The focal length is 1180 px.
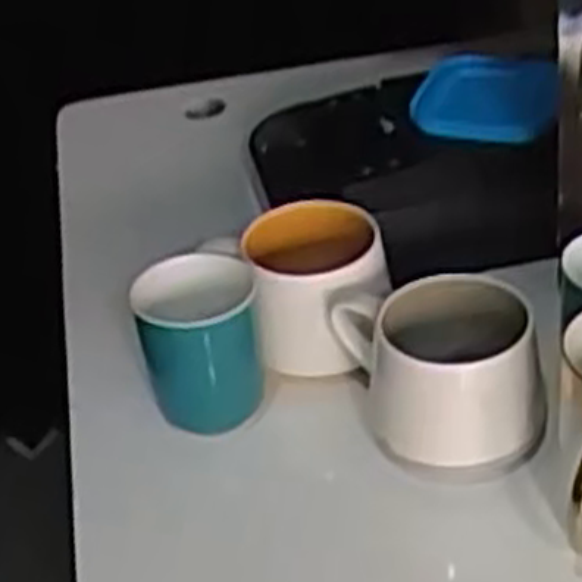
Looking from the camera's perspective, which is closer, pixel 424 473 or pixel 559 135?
pixel 424 473

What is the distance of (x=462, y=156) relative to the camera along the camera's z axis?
0.750 m

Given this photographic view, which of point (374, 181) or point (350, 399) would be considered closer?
point (350, 399)

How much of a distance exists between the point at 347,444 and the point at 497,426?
82 mm

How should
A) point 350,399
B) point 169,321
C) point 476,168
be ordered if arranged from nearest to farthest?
1. point 169,321
2. point 350,399
3. point 476,168

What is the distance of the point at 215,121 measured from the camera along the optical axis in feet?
3.096

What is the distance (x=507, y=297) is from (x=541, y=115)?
0.188 m

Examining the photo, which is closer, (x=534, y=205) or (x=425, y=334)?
(x=425, y=334)

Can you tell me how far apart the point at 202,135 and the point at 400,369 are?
0.451 metres

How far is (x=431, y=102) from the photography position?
2.604 ft

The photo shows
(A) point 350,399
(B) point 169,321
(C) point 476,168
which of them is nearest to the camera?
(B) point 169,321

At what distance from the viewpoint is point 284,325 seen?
638 mm

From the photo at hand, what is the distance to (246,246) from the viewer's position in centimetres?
65.7

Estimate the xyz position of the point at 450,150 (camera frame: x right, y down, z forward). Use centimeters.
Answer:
(10.2, -9.0, 75.8)

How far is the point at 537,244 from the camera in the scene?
720 millimetres

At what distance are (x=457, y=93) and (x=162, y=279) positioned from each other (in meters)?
0.284

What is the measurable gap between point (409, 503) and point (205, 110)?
18.80 inches

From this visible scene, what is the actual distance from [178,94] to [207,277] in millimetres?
432

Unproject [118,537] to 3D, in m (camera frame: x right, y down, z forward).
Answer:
(-0.084, 0.120, 0.570)

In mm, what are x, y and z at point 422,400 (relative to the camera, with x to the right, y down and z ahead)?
(64, 53, 564)

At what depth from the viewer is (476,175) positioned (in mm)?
738

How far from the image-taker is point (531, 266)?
0.742 meters

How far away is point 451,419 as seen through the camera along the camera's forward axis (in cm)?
57.0
